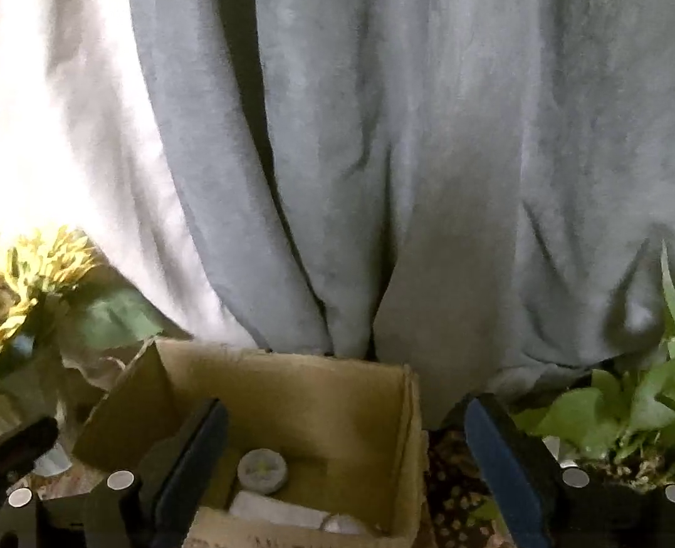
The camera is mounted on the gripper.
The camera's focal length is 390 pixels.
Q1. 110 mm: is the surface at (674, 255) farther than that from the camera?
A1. yes

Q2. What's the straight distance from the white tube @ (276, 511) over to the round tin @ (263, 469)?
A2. 50 mm

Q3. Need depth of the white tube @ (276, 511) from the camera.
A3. 291 mm

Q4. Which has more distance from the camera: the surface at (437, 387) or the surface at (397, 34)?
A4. the surface at (437, 387)

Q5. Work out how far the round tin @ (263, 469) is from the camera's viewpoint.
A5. 332 mm

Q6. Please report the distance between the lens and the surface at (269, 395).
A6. 318 mm

